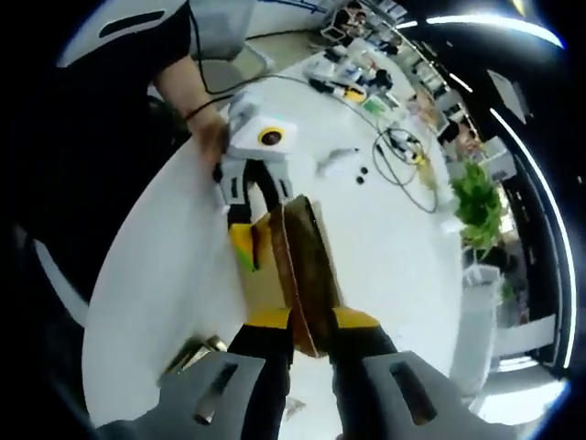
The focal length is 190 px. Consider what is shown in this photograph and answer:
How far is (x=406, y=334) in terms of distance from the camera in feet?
1.319

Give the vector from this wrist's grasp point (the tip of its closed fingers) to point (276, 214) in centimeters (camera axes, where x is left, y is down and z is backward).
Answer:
(3.5, -6.0, -2.0)

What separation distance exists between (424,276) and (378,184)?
0.327 meters

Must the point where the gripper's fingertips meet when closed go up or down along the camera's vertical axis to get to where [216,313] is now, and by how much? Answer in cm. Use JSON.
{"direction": "down", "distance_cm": 6.8}

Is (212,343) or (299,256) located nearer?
(299,256)

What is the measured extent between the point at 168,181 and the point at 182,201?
0.133ft

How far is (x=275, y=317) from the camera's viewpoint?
91 mm

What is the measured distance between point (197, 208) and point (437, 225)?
2.747 ft

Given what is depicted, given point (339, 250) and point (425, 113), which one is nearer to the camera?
point (339, 250)

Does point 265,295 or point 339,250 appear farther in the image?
point 339,250

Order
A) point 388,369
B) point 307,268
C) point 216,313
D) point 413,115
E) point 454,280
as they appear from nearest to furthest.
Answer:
point 388,369, point 307,268, point 216,313, point 454,280, point 413,115

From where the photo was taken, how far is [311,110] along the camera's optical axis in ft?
1.519

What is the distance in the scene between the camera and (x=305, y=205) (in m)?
0.142

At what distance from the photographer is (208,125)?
0.775 ft

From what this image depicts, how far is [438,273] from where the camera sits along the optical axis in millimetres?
587

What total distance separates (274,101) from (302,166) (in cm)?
19.4

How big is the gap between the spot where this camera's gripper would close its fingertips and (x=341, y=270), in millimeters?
232

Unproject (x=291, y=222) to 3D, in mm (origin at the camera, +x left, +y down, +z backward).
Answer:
(12, 1, -139)

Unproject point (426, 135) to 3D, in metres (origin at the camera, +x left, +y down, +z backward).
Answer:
(-0.792, -0.573, -1.043)

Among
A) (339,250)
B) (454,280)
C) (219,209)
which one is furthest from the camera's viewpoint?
(454,280)

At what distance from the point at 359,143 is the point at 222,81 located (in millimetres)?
880

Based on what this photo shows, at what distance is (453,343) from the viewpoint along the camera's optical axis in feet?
1.884

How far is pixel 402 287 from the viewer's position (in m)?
0.440

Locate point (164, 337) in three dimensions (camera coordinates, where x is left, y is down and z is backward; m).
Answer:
(0.186, 0.152, -0.164)

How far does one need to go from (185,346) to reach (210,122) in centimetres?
31.8

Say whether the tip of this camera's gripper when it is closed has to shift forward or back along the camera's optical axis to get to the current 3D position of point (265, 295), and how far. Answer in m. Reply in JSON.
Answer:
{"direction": "forward", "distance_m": 0.054}

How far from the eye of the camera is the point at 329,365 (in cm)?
27.3
